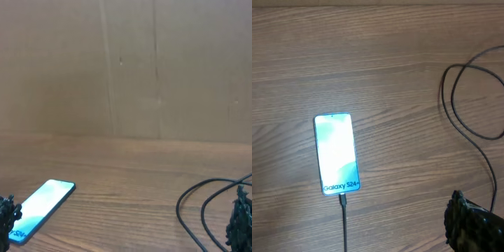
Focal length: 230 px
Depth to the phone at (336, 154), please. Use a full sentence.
The z-distance from the camera to the phone at (336, 154) is 44.5 cm.
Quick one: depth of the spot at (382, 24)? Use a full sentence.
Seen from the camera, the spot at (382, 24) lies at a depth of 54.8 cm.
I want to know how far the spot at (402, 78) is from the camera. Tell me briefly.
The spot at (402, 78) is at a depth of 54.0 cm.
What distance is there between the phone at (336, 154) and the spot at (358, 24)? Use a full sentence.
The real-world distance between the phone at (336, 154) and the spot at (358, 24) is approximately 30.6 cm.
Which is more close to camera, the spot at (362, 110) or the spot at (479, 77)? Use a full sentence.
Out of the spot at (362, 110) and the spot at (479, 77), closest to the camera is the spot at (362, 110).
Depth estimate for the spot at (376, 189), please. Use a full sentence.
The camera is separated from the spot at (376, 189) by 47.1 cm.
